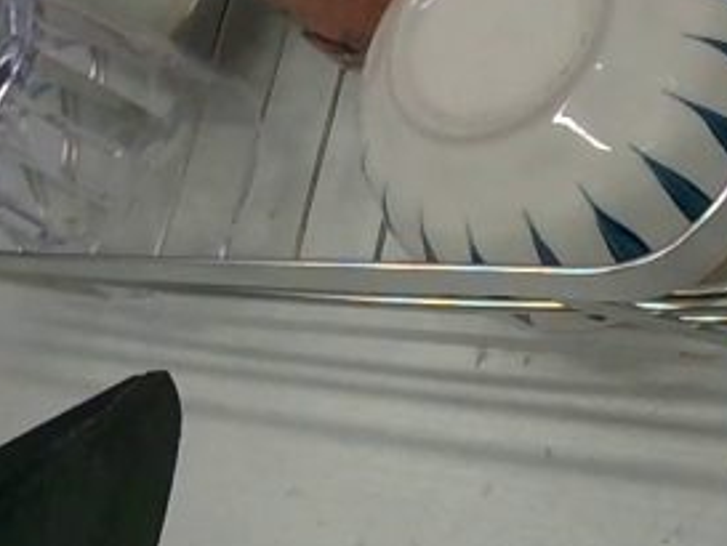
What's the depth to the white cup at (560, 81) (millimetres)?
212 millimetres
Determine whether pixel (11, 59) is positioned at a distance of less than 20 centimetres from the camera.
no
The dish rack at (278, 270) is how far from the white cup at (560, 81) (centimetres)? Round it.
7 centimetres
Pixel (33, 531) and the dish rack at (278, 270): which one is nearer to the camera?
pixel (33, 531)
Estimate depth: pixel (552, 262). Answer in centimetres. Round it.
22 centimetres
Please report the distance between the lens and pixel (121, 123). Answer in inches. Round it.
12 inches
